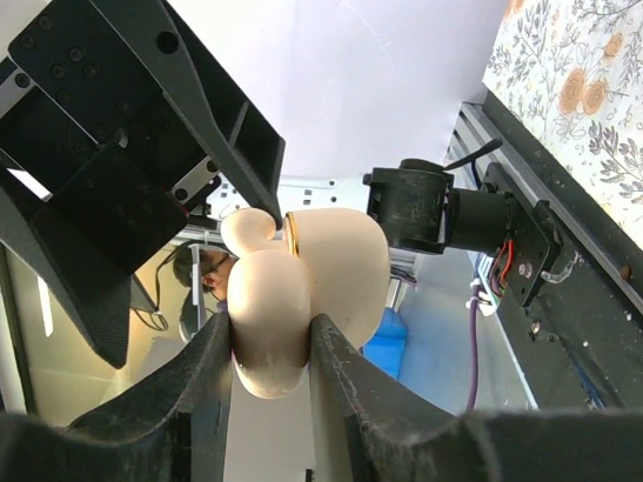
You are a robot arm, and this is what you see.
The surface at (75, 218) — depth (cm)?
I'd estimate 21.5 centimetres.
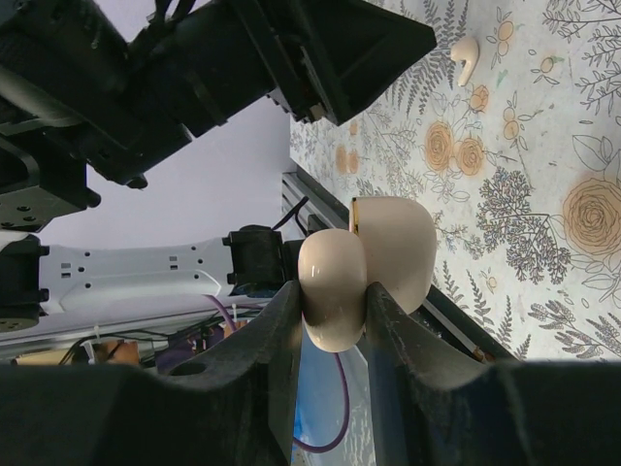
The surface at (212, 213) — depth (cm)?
I'd estimate 83.8 centimetres.
